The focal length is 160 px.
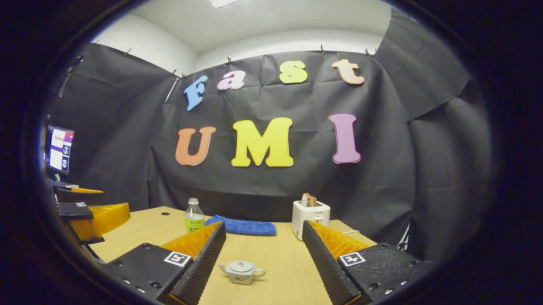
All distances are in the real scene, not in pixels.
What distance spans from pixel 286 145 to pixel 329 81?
62.3 centimetres

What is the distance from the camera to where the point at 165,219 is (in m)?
0.624

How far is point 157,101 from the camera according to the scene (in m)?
1.130

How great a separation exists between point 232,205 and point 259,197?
0.185 meters

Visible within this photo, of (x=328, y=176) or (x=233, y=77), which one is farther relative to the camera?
(x=233, y=77)

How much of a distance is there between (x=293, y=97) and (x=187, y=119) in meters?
0.871

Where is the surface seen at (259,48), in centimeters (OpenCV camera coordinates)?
(-15.7, -176.0, 171.9)

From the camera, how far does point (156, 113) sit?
1129 millimetres

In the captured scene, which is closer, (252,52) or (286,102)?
(286,102)

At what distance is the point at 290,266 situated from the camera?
1.119ft

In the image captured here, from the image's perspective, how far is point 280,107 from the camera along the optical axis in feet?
3.105

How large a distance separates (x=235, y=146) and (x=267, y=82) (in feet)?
1.982

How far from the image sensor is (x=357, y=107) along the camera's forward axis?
0.779 metres

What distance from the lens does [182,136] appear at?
3.483 ft

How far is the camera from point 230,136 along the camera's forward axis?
0.973 metres

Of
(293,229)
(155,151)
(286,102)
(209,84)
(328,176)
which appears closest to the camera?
(293,229)

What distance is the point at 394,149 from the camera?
681 millimetres

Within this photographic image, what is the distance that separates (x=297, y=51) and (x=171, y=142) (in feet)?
4.688

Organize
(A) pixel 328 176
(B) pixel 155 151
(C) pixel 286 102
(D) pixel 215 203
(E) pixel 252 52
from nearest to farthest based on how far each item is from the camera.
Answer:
(A) pixel 328 176
(D) pixel 215 203
(C) pixel 286 102
(B) pixel 155 151
(E) pixel 252 52

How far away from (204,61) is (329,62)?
6.885 feet

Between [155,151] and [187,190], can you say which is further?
[155,151]

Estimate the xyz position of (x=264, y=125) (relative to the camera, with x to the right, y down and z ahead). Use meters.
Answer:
(-0.044, -0.192, 0.934)

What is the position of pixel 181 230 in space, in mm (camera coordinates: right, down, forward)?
(-430, 425, 536)
